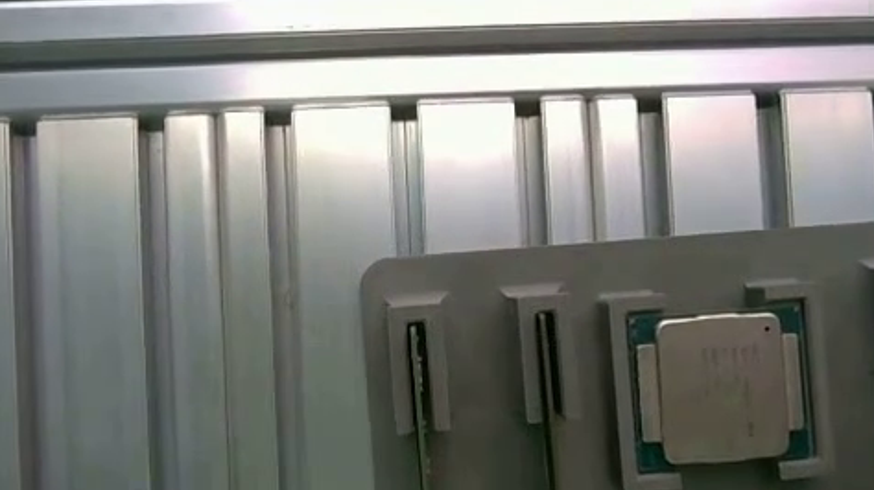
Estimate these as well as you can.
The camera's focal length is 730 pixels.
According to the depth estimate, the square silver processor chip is 0.212 metres from the camera.
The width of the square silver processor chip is 0.038 metres.
